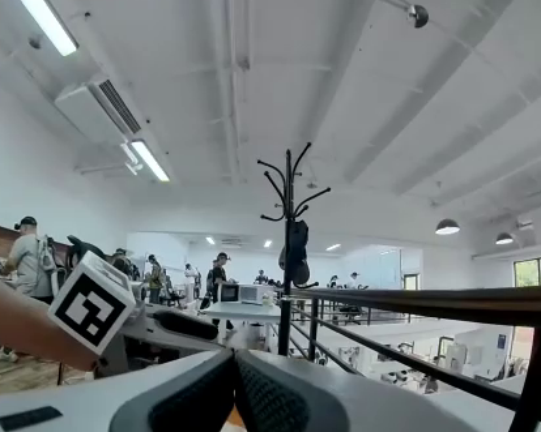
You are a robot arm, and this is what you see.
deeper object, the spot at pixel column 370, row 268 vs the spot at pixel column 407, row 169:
The spot at pixel column 370, row 268.
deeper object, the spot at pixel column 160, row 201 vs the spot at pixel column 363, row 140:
The spot at pixel column 160, row 201.
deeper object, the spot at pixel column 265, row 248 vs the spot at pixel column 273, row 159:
The spot at pixel column 265, row 248.
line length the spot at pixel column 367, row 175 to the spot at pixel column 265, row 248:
3.28 m.
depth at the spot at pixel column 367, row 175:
4.89 m.
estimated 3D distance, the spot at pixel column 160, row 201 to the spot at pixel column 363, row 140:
4.88 m.
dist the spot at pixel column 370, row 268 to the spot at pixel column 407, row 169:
3.46 m.
